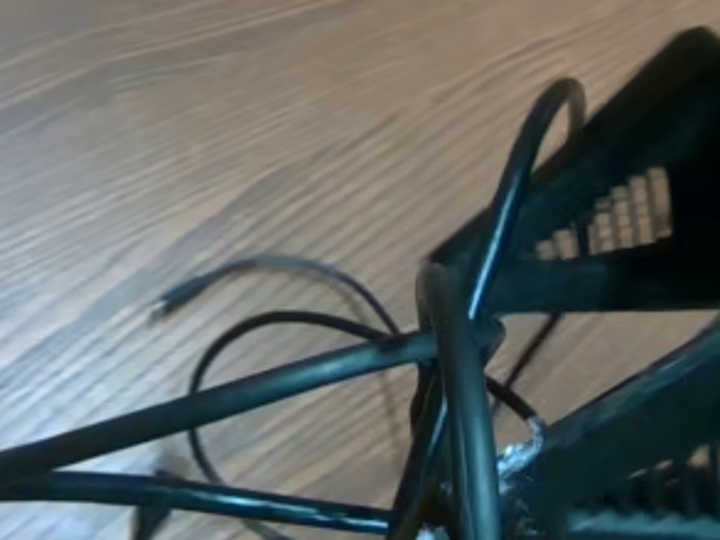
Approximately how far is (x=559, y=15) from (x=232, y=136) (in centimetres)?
30.6

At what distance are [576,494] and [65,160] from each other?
0.394 metres

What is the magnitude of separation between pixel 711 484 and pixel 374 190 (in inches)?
15.84

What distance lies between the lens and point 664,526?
0.397ft

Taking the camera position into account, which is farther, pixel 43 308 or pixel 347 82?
pixel 347 82

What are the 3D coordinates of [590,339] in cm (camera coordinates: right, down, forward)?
(15.7, 4.8, 52.7)

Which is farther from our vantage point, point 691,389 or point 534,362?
point 534,362

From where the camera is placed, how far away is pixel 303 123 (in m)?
0.512

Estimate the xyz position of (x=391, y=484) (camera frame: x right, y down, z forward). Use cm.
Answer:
(1.9, 11.8, 44.7)

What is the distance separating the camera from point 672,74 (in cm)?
15.7

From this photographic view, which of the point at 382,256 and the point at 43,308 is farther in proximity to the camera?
the point at 382,256

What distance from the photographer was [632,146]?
0.520ft

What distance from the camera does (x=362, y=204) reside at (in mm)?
505

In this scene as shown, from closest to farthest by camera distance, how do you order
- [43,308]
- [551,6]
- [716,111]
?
[716,111], [43,308], [551,6]

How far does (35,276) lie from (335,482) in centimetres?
18.4

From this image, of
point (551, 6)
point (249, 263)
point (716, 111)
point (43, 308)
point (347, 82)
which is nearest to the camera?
point (716, 111)

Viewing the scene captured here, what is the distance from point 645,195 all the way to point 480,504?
115mm

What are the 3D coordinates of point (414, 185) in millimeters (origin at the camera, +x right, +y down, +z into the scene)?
(37, -56, 524)

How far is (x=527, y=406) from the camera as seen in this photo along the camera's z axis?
0.490 metres

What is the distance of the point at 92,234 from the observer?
0.444 m

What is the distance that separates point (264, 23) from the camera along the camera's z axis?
1.740 feet

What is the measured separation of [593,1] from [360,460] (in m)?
0.444

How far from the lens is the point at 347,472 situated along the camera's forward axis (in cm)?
44.2
